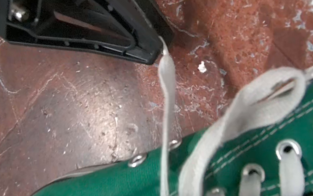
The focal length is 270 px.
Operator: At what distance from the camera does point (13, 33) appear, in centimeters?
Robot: 14.3 centimeters
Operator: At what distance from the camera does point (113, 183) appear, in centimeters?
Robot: 12.5 centimeters
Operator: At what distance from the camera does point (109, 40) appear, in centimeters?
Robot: 14.4 centimeters
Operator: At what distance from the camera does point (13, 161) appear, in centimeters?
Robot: 20.6 centimeters
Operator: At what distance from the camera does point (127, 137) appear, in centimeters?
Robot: 17.5 centimeters
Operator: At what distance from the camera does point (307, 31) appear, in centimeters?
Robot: 14.1 centimeters
